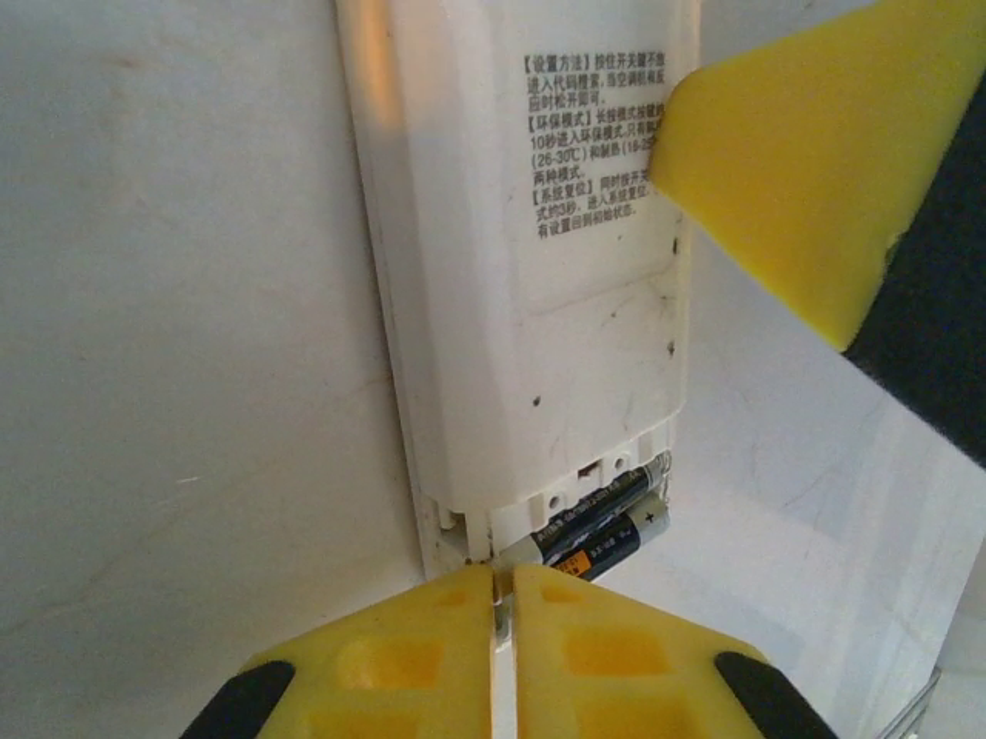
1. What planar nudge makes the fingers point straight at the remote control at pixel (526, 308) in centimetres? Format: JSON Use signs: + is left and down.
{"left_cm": -0.3, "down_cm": -4.5}
